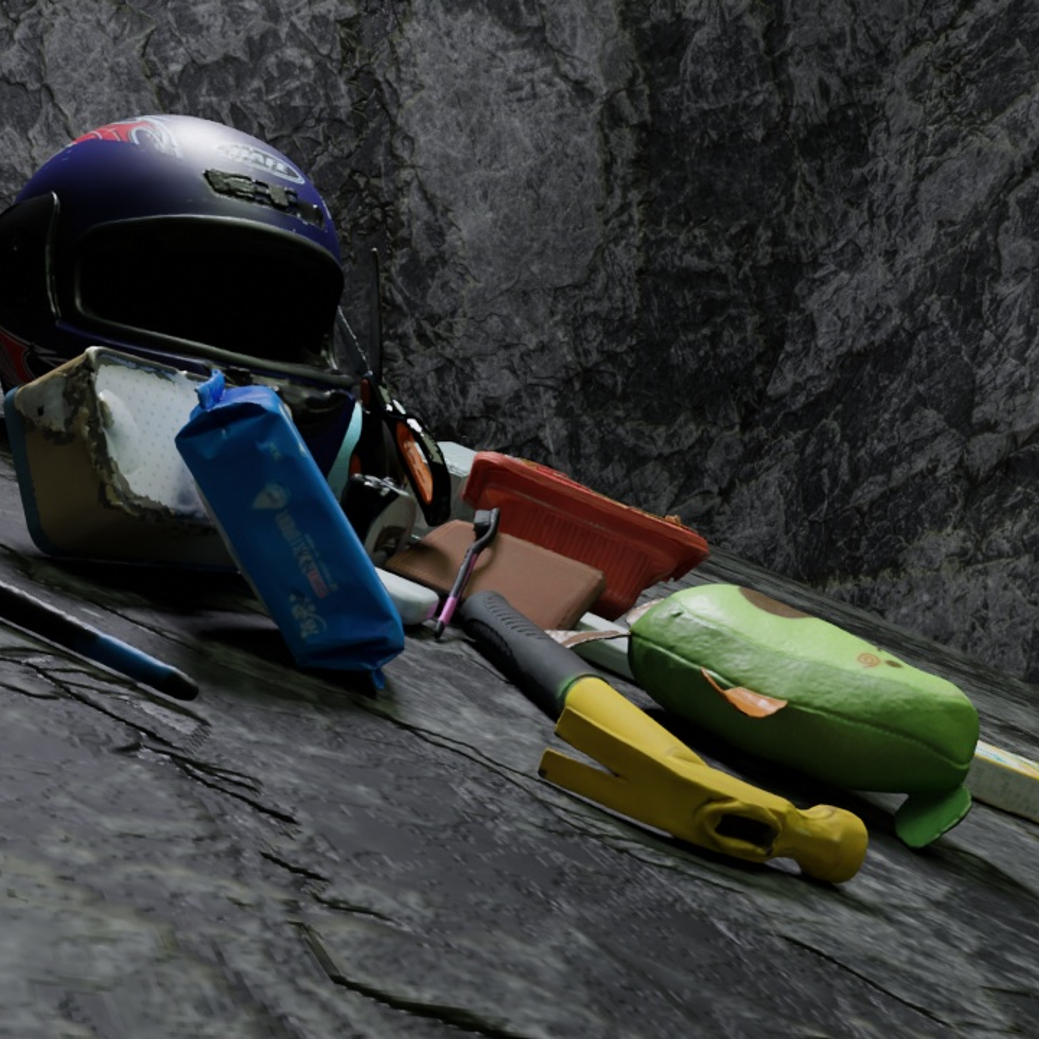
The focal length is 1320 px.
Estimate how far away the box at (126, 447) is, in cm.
66.4
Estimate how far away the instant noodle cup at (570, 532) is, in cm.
101.9
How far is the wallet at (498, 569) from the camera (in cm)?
86.1
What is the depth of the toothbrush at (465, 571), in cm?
82.8
